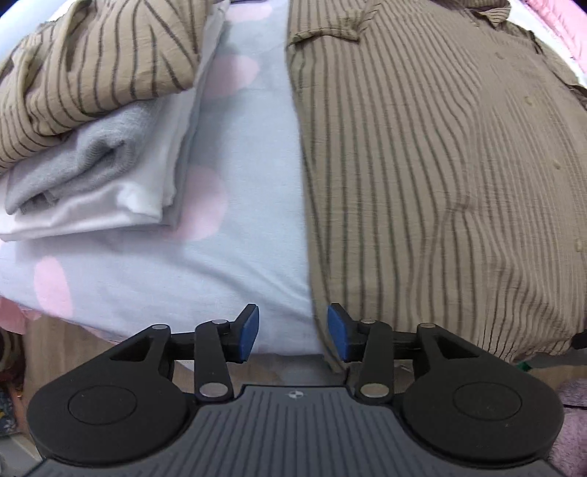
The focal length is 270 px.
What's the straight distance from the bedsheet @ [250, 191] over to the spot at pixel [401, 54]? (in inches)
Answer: 9.3 inches.
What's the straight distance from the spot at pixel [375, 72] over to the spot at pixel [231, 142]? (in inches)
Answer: 6.2 inches.
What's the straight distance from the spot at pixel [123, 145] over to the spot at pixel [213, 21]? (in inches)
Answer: 7.2 inches.
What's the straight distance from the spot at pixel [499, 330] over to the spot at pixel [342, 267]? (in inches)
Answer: 5.6 inches.
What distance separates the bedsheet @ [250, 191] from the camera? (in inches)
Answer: 7.6 inches.
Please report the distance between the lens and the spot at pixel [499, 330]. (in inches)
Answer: 6.5 inches.
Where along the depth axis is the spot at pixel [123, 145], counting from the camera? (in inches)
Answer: 4.6 inches.
